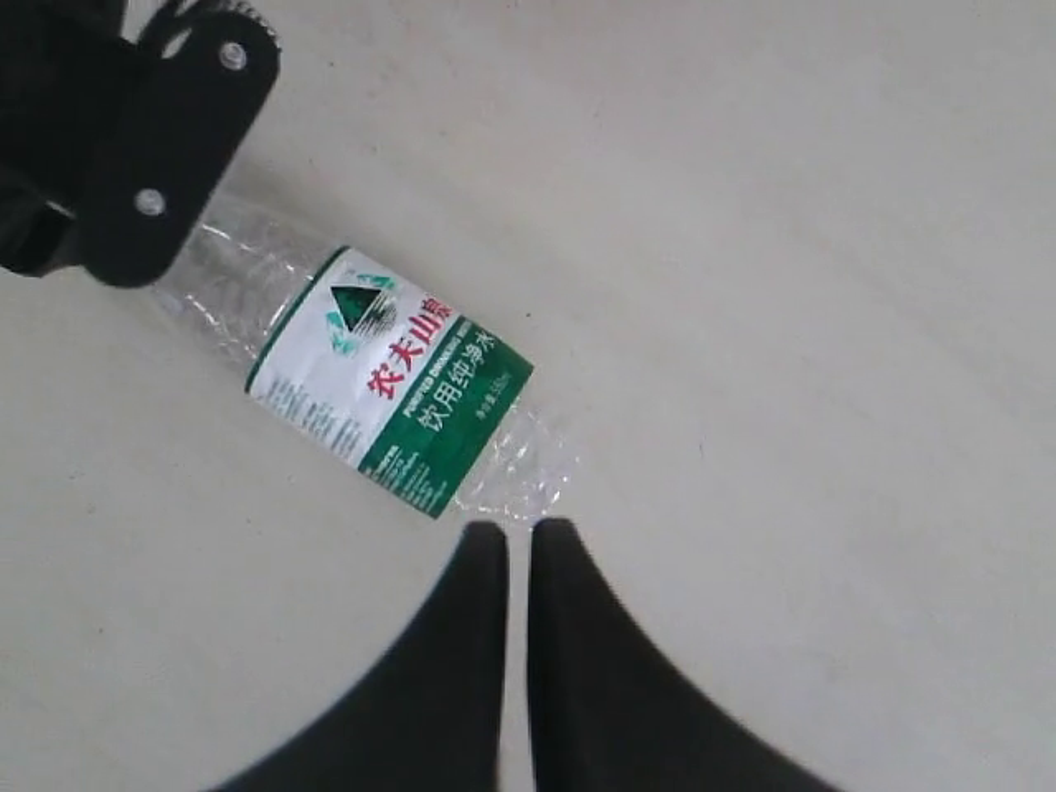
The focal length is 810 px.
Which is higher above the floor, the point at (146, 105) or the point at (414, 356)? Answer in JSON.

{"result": "point at (146, 105)"}

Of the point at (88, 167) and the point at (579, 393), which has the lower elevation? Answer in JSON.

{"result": "point at (579, 393)"}

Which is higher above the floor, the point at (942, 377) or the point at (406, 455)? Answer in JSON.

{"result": "point at (406, 455)"}

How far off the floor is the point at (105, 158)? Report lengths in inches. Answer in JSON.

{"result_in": 6.2}

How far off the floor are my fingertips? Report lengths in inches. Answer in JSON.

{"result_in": 9.5}

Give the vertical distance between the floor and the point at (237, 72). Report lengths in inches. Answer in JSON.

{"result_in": 6.3}

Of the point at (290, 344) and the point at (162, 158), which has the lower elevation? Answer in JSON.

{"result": "point at (290, 344)"}

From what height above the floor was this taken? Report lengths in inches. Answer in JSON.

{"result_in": 14.2}

